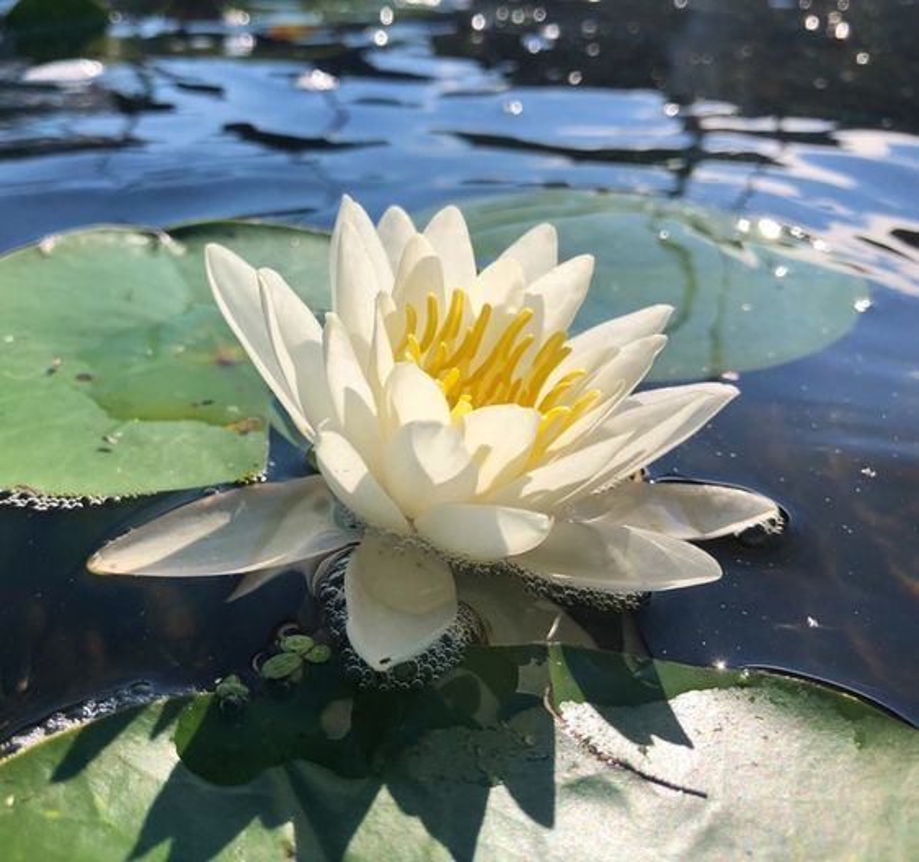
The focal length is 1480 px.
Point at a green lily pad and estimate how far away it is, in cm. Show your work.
Position in the image: (686, 275)
Endpoints: (464, 206), (849, 327)
Size in pixels = sqrt((849 - 464)^2 + (327 - 206)^2) = 404 px
Actual size: about 9.6 cm
Depth = focal length * actual size / size in pixels = 1480 * 9.6 / 404 = 35.2 cm
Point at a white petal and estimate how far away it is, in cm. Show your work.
Position in the image: (232, 533)
Endpoints: (88, 562), (333, 513)
Size in pixels = sqrt((333 - 88)^2 + (562 - 513)^2) = 250 px
Actual size: about 3.9 cm
Depth = focal length * actual size / size in pixels = 1480 * 3.9 / 250 = 23.1 cm
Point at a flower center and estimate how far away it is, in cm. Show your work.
Position in the image: (495, 363)
Endpoints: (405, 319), (591, 407)
Size in pixels = sqrt((591 - 405)^2 + (407 - 319)^2) = 206 px
Actual size: about 3.3 cm
Depth = focal length * actual size / size in pixels = 1480 * 3.3 / 206 = 23.7 cm
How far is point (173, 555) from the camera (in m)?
0.23
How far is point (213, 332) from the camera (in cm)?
30.4
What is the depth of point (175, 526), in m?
0.23
